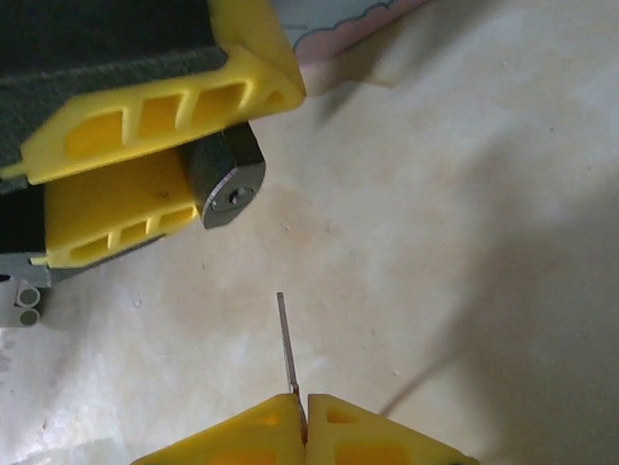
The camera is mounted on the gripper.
### Q: distance between the key at <289, 342> and the spot at pixel <125, 341>?
10.0 cm

### Of the key at <289, 342> and the spot at pixel <196, 42>, which lies nearer to the camera?
the spot at pixel <196, 42>

### I need to know which of the padlock at <224, 182> and the spot at pixel <179, 51> is farther from the camera.
the padlock at <224, 182>

### i need the depth for the spot at pixel <280, 458>
6.5 cm

### The spot at pixel <223, 213> and the spot at pixel <159, 363>: which one is nearer to the camera?
the spot at pixel <223, 213>

### Depth estimate for the spot at pixel <412, 440>, please.
7.0 cm

### what depth is the spot at pixel <125, 341> at
18.6 cm

